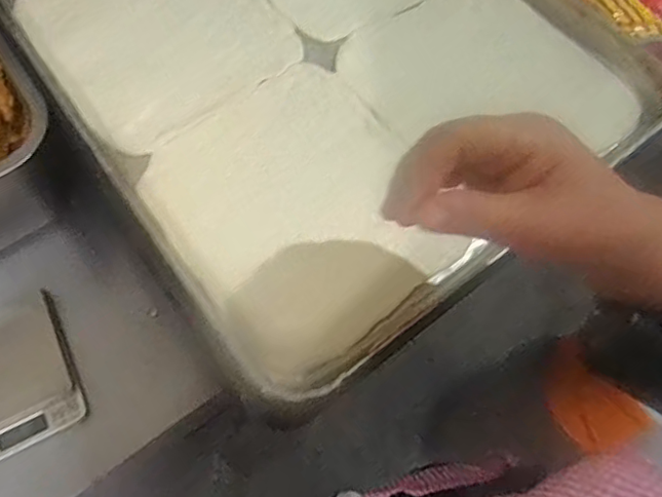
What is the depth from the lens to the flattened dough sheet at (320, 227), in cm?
40.9
